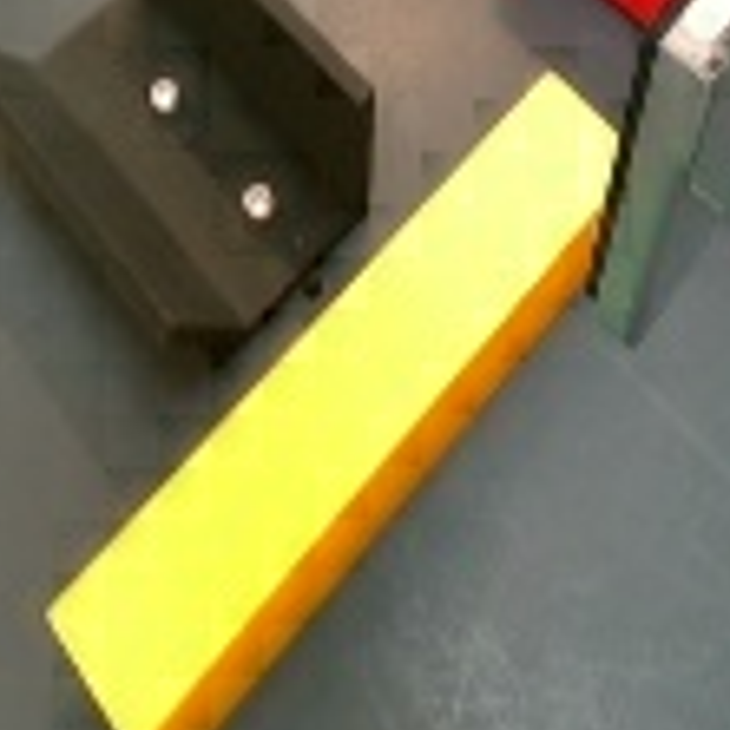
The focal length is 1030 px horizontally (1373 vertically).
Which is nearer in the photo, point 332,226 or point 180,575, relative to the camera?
point 180,575

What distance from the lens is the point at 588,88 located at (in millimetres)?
380

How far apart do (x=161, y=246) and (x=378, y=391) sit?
88 millimetres

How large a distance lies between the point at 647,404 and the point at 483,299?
6.8cm

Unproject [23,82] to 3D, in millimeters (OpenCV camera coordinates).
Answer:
(-120, -75, 353)

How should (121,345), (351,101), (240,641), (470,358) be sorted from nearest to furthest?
(240,641) → (470,358) → (351,101) → (121,345)

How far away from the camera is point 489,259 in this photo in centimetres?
30.7

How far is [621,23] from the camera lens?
0.393 meters

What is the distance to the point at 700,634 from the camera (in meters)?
0.304

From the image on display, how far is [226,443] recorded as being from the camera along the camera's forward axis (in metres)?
0.283

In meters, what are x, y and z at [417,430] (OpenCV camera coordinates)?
(0.015, 0.013, 0.291)

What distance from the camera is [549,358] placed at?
33.8cm

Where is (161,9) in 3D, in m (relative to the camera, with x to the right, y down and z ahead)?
(-0.077, -0.102, 0.383)

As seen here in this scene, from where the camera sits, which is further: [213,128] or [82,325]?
[213,128]

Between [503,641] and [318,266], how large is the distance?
11.2cm

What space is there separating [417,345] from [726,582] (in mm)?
107

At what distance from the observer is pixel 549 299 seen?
1.066 ft

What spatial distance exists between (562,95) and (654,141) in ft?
0.708

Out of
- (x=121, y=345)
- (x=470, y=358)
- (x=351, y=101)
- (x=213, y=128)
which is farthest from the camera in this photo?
(x=213, y=128)

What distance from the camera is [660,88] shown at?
0.379ft

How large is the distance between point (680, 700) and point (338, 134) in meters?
0.164

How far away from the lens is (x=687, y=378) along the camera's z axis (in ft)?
1.101

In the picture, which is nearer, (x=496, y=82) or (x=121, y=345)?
(x=121, y=345)
